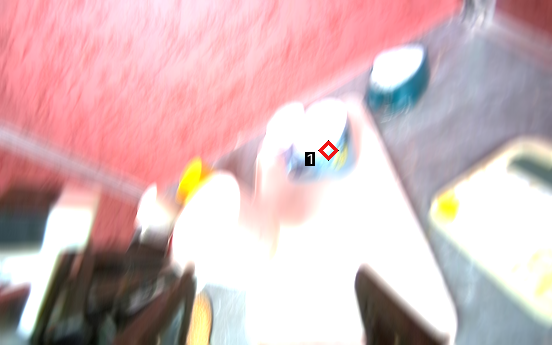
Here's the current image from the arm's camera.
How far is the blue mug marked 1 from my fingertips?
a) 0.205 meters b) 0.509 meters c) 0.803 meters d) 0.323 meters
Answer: a
